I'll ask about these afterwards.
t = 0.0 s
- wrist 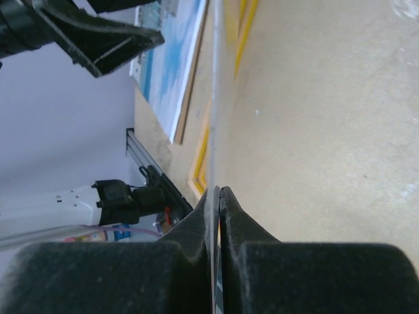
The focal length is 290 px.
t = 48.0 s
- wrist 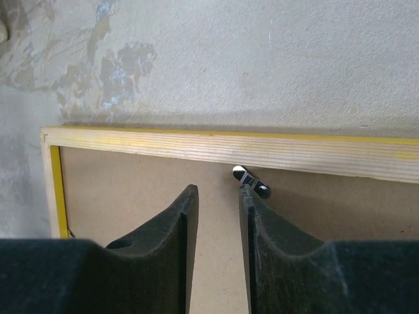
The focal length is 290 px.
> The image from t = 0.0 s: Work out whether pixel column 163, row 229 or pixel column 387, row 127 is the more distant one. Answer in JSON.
{"result": "pixel column 163, row 229"}
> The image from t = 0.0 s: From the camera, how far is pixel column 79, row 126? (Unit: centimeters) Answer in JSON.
{"result_cm": 76.6}
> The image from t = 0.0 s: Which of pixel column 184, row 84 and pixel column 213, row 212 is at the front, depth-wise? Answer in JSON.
{"result": "pixel column 213, row 212"}
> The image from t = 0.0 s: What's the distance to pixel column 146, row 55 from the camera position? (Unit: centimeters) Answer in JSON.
{"result_cm": 63.6}
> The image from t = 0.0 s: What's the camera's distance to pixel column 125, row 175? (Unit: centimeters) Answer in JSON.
{"result_cm": 90.4}
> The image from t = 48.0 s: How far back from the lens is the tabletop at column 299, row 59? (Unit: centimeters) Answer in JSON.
{"result_cm": 13.8}
